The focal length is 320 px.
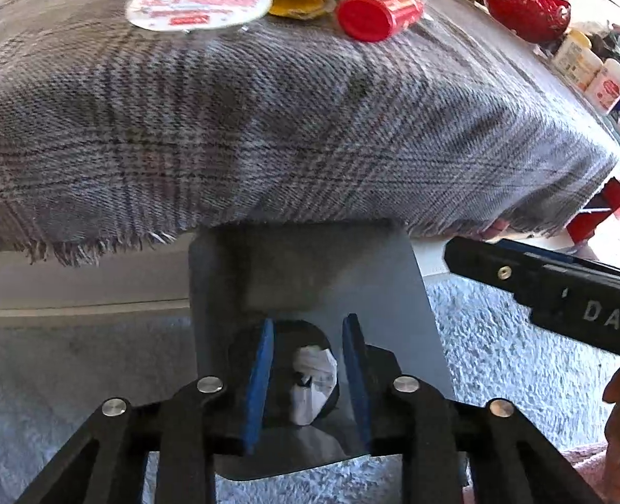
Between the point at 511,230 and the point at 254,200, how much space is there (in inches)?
17.20

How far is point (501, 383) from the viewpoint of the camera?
1.589 feet

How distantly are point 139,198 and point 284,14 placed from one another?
13.9 centimetres

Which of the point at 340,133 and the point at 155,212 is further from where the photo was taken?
the point at 155,212

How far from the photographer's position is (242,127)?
0.492ft

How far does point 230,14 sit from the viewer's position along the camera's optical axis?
0.106 meters

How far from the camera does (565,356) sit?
544 millimetres

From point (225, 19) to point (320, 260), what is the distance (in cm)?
18.8

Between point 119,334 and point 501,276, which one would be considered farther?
point 119,334

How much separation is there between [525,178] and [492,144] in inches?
3.73

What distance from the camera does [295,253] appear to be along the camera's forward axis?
0.253 m

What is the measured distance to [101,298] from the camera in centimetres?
34.2

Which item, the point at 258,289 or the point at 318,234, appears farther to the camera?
the point at 318,234

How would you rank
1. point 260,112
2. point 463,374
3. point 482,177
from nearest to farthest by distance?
point 260,112
point 482,177
point 463,374

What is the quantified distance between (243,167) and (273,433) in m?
0.169

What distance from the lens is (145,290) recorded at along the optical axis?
0.352 meters

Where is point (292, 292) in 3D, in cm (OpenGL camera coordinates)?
(-1.3, -3.1, -23.8)

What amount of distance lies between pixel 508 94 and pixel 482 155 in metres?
0.054

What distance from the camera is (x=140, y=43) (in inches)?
4.32

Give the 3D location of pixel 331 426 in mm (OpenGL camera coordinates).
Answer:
(15, -120, -195)

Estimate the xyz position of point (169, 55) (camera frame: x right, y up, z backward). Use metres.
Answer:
(-0.061, 0.085, -0.109)

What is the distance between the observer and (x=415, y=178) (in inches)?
8.83

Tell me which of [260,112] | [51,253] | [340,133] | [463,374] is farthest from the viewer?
[463,374]
